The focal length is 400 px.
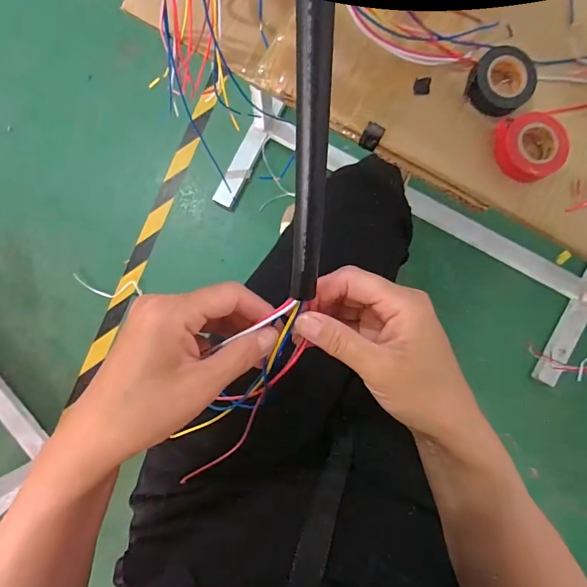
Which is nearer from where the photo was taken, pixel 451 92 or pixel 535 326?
pixel 451 92

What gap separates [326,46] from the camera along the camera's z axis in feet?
0.49

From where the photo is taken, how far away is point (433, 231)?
3.211 feet

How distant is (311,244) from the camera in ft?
0.67

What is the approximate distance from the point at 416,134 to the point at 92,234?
0.87 meters

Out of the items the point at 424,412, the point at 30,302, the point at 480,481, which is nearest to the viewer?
the point at 424,412

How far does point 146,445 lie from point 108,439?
0.02 meters

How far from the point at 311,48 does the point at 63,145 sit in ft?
3.41

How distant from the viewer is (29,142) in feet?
3.16

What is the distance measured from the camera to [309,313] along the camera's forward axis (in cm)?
23.9

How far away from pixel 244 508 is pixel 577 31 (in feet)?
1.73

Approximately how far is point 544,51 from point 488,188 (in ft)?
0.45

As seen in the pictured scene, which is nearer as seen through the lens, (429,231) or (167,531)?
(167,531)

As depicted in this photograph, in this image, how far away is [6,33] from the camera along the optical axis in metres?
0.94

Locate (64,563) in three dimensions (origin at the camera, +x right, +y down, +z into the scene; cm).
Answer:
(-13.5, 15.8, 23.3)

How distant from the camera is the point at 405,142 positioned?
1.200ft

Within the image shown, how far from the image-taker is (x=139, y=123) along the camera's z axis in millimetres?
990

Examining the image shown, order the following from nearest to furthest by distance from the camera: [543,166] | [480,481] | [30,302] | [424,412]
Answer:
[424,412] → [480,481] → [543,166] → [30,302]

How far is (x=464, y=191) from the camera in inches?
14.58

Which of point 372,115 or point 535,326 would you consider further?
point 535,326

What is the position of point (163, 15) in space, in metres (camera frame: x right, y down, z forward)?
(-0.117, -0.251, 0.358)

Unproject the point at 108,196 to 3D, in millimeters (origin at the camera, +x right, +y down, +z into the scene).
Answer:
(-465, -244, 996)

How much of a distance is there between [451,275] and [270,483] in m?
0.81
